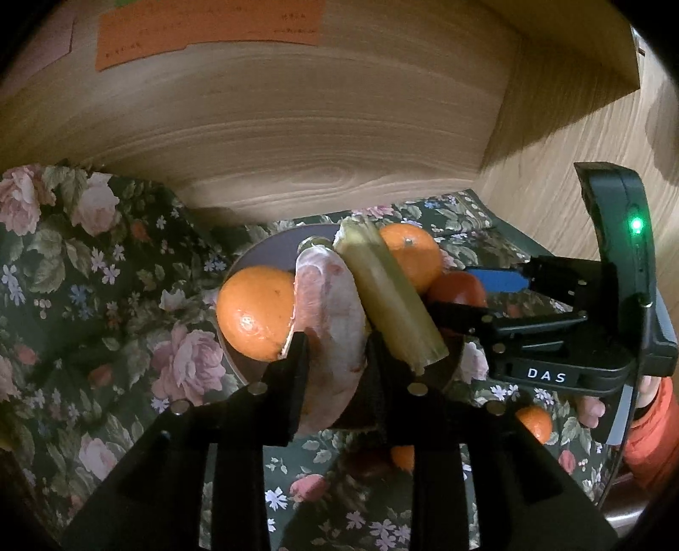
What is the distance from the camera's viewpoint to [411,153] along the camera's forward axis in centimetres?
31.3

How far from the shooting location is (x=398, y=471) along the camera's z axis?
4.95 inches

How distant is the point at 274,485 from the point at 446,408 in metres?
0.118

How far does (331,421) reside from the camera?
0.116 metres

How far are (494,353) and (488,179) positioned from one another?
1.230 ft

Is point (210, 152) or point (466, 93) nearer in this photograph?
point (210, 152)

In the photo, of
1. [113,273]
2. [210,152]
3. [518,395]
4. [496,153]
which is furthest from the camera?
[496,153]

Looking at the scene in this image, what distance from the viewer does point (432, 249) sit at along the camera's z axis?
198 millimetres

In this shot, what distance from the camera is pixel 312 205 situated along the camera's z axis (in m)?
0.299

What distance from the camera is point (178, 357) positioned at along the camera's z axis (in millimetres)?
153

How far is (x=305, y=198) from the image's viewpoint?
0.953 ft

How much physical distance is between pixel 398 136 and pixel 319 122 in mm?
106

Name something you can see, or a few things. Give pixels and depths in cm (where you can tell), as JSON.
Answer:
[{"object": "round dark plate", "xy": [271, 248], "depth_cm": 23.0}, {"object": "small orange", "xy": [535, 421], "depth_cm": 12.0}, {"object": "cloth", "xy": [85, 296]}, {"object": "pink peach slice", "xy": [329, 313], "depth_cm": 12.9}]

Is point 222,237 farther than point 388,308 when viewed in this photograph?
Yes

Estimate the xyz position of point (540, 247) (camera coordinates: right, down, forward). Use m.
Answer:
(0.309, -0.040, 0.313)

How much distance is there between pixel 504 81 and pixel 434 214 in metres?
0.263

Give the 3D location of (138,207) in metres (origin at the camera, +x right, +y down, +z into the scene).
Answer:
(-0.155, -0.051, 0.154)

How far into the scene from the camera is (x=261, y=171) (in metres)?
0.246
